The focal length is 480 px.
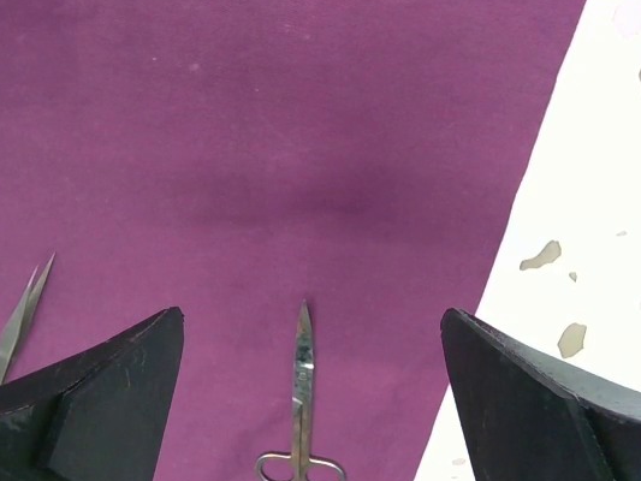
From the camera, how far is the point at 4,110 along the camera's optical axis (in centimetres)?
20.7

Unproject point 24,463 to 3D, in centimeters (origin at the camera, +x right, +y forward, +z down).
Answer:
(-4.3, 6.7, 3.3)

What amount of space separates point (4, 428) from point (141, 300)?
18.1 centimetres

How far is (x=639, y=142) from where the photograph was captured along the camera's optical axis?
0.182 meters

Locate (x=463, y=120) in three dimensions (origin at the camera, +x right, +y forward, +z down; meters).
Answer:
(0.056, 0.187, -0.046)

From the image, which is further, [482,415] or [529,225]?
[529,225]

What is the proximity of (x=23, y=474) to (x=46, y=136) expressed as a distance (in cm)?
18.2

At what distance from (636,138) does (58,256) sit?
0.261 meters

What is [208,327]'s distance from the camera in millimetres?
239

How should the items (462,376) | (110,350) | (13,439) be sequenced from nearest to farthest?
1. (13,439)
2. (110,350)
3. (462,376)

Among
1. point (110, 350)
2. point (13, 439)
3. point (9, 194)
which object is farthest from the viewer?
point (9, 194)

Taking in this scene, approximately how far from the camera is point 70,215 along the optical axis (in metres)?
0.224

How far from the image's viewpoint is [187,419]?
0.266 m

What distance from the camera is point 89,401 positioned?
3.39 inches

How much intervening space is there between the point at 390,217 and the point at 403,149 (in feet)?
0.096

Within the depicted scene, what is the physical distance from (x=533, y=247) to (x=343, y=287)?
8.5cm

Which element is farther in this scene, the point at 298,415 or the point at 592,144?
the point at 298,415

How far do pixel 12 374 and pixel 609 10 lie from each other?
338 millimetres

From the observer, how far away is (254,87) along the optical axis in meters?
0.191

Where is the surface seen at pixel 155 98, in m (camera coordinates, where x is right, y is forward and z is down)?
(-0.068, 0.197, -0.059)

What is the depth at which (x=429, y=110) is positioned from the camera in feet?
0.612

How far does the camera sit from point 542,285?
210 mm

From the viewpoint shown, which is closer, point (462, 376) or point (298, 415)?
point (462, 376)
